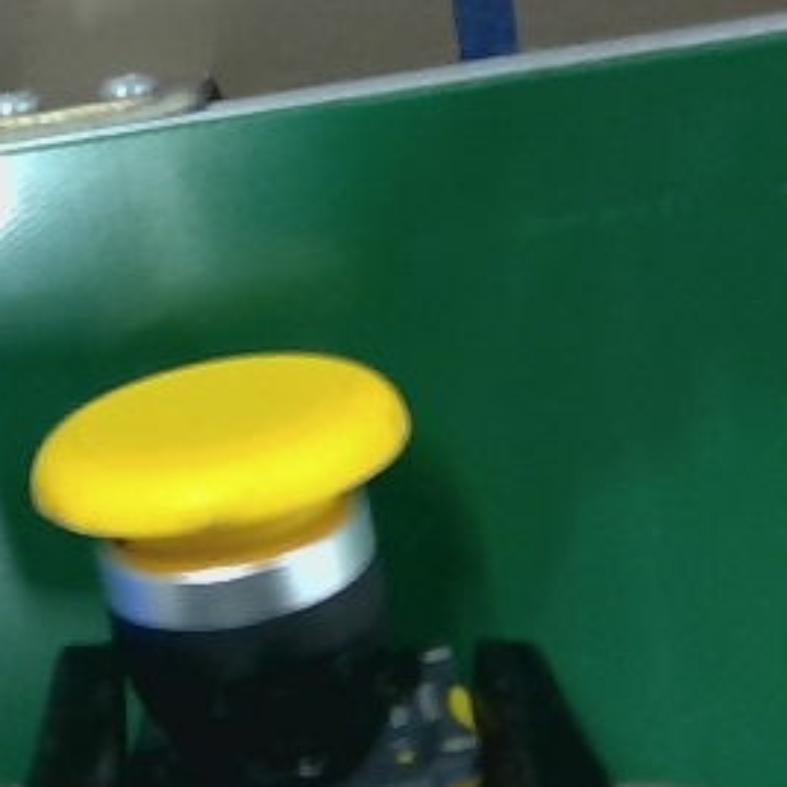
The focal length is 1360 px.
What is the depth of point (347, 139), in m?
0.166
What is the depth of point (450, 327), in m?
0.170
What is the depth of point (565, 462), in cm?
17.2
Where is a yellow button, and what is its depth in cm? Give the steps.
Pixel: (236, 450)
Edge pixels: (35, 503), (406, 410)
Size in the image = √((406 - 35)² + (503 - 410)²) = 382 px
Real size ≈ 4.1 cm
Distance = focal length · real size / size in the image = 1360 · 4.1 / 382 = 14.6 cm
